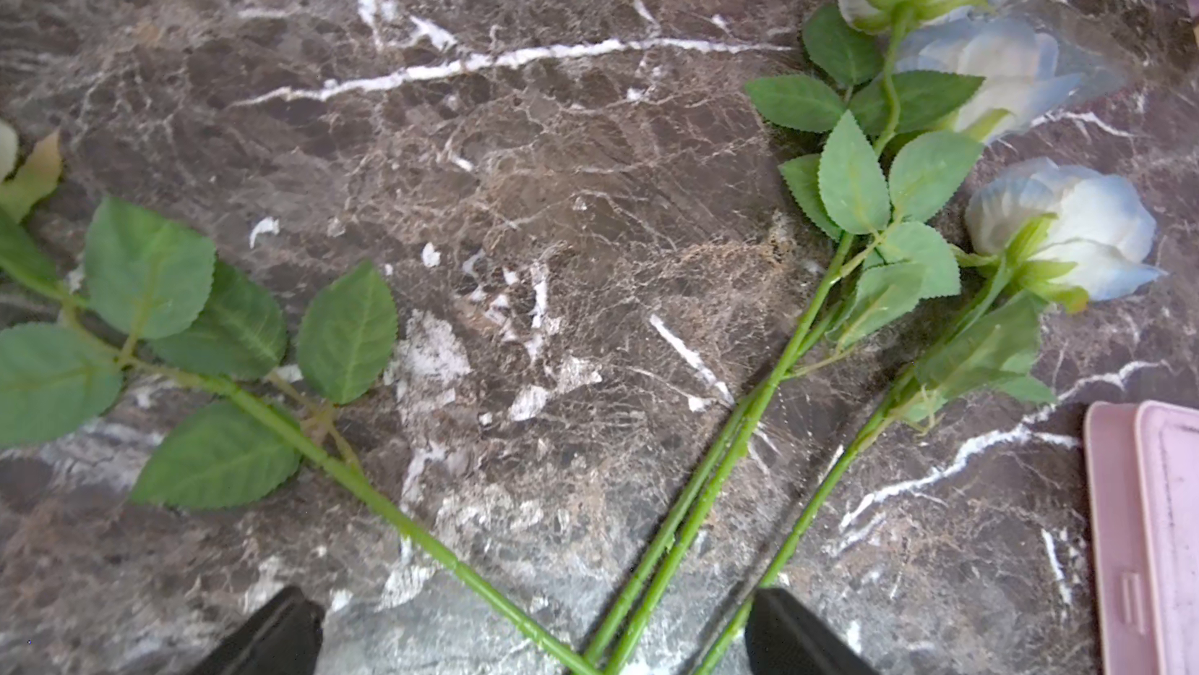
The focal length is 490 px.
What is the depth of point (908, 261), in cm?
23.8
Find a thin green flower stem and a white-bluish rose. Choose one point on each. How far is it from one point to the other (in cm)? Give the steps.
Thin green flower stem: at (787, 361), depth: about 22.5 cm
White-bluish rose: at (999, 51), depth: about 23.0 cm
Offset in the image plane: about 17.2 cm
Depth offset = 23.0 - 22.5 = 0.5 cm
Straight-line distance = sqrt(offset in the image plane^2 + depth offset^2) = sqrt(17.2^2 + 0.5^2) = 17.2 cm
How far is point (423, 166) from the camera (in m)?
0.203
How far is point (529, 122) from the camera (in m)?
0.219
